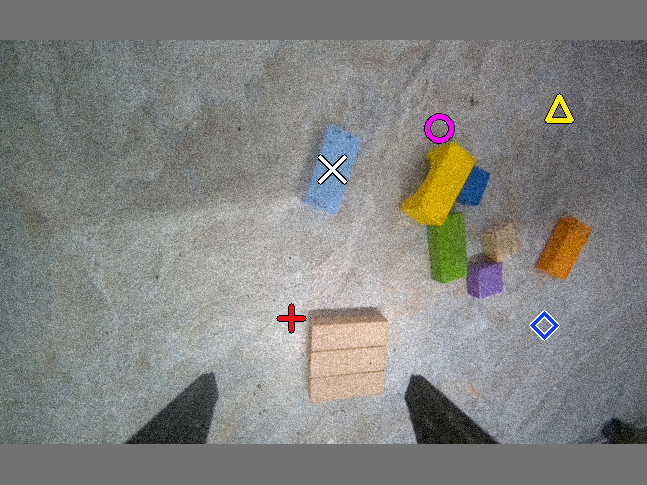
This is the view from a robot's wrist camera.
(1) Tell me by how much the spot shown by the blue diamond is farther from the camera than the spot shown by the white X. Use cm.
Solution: 9.3 cm
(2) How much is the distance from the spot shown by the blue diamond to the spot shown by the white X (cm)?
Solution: 31.9 cm
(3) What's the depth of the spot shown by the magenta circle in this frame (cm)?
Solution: 20.8 cm
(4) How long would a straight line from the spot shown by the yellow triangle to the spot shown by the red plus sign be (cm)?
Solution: 33.2 cm
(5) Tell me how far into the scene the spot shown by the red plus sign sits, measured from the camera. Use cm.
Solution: 21.3 cm
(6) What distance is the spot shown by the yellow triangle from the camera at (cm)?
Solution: 22.8 cm
